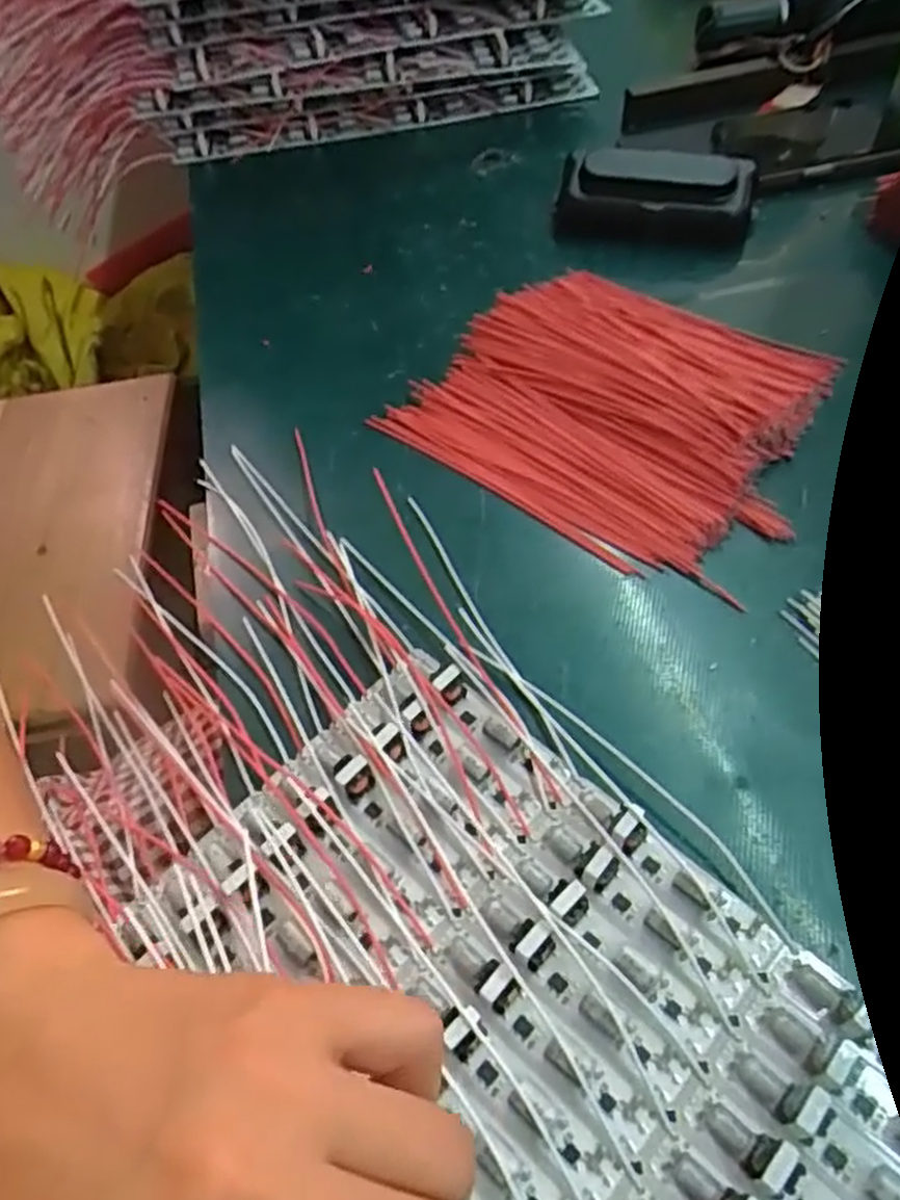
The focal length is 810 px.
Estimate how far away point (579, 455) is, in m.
0.35
